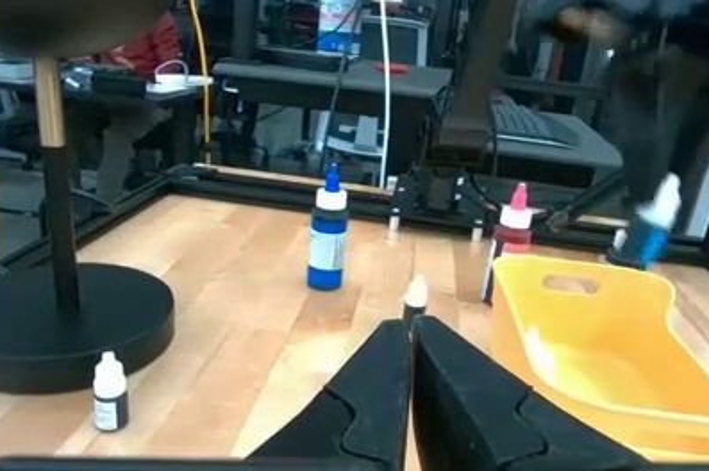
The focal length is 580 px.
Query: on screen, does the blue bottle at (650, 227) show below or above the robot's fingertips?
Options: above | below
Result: above
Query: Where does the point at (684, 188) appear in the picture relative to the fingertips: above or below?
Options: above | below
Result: above
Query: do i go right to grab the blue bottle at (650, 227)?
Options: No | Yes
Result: Yes
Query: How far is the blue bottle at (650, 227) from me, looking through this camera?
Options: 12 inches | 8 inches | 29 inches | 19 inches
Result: 12 inches
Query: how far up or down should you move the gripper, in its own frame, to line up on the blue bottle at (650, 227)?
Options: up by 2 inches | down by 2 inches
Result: down by 2 inches
